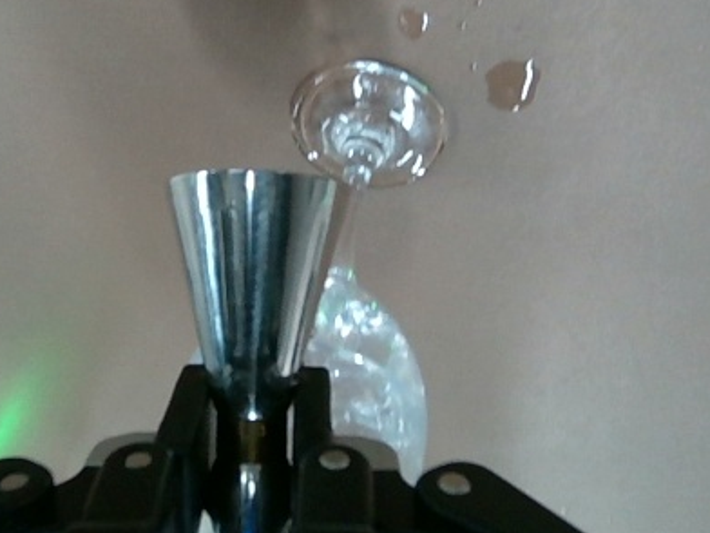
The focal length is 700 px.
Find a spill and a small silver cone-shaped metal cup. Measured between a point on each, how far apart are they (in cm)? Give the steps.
Spill: at (511, 80), depth: about 28.2 cm
Small silver cone-shaped metal cup: at (258, 229), depth: about 13.9 cm
Gap across the image: about 10.5 cm
Depth gap = 28.2 - 13.9 = 14.3 cm
Straight-line distance = sqrt(gap across the image^2 + depth gap^2) = sqrt(10.5^2 + 14.3^2) = 17.7 cm
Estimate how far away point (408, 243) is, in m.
0.36
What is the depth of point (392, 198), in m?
0.34
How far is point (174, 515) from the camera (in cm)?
11.5
